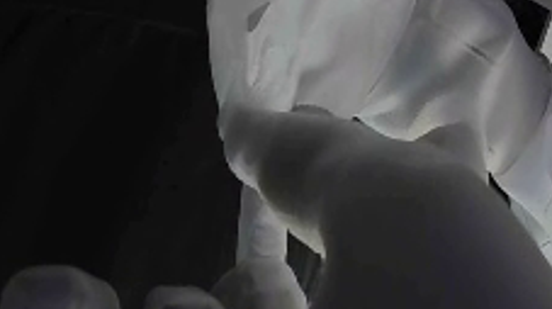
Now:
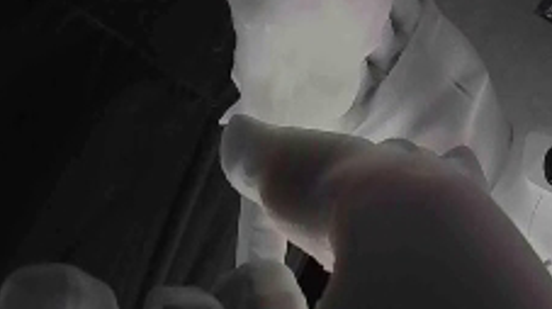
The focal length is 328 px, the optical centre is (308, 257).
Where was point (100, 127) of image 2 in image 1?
[185, 113]
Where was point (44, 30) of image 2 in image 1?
[116, 49]
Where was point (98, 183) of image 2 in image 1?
[190, 161]
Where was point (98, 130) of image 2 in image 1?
[183, 116]
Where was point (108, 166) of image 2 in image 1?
[197, 144]
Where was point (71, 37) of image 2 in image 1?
[142, 46]
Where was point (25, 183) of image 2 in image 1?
[125, 179]
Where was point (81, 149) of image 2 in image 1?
[170, 137]
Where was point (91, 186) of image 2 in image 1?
[184, 165]
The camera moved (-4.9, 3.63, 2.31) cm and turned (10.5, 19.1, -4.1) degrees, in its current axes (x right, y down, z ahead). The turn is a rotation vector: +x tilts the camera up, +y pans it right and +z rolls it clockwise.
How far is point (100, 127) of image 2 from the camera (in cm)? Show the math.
Match in image 1: (185, 113)
Lens distortion: too large to triangulate
Estimated depth ≈ 49.3 cm
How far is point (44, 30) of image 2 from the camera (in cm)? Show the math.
Match in image 1: (116, 49)
Lens distortion: too large to triangulate
Estimated depth ≈ 32.8 cm
